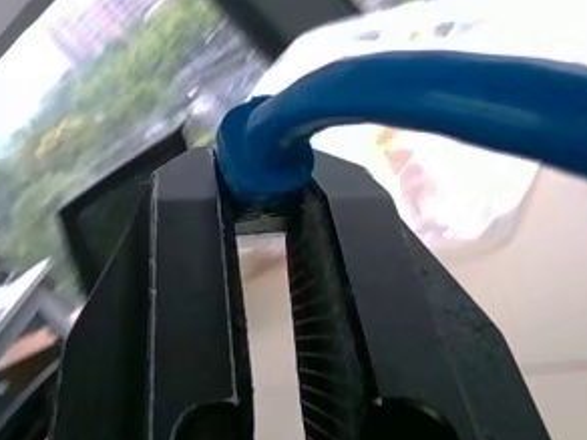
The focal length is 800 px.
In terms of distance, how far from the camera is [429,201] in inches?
18.55

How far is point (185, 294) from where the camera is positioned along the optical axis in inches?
2.73

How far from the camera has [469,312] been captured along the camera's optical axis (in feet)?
0.240

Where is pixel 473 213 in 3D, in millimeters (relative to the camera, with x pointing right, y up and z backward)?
(95, 4, -446)

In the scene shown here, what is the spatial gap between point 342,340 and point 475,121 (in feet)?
0.071

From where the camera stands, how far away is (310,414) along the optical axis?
76mm

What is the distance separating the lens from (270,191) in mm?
83

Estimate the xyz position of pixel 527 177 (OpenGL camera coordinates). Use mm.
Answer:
(121, 23, -436)

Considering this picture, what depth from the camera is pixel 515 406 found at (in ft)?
0.221

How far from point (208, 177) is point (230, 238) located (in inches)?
0.42

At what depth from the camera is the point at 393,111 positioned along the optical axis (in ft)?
0.210

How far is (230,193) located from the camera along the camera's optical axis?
8.5 cm
